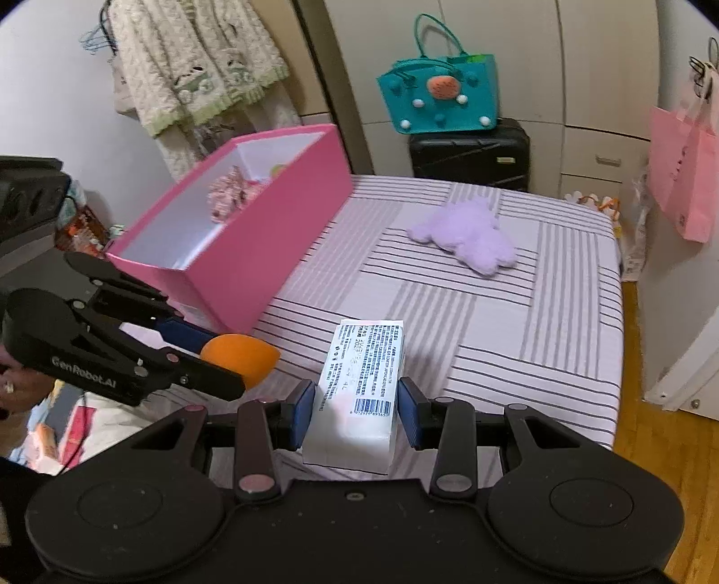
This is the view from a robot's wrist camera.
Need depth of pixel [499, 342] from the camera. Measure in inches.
10.6 in
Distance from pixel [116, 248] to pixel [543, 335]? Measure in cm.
49.6 cm
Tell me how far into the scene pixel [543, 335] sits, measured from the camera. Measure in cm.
26.0 cm
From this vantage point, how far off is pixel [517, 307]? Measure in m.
0.286 m
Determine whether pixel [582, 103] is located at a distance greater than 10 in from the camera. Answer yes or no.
yes
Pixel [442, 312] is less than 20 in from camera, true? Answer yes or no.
yes
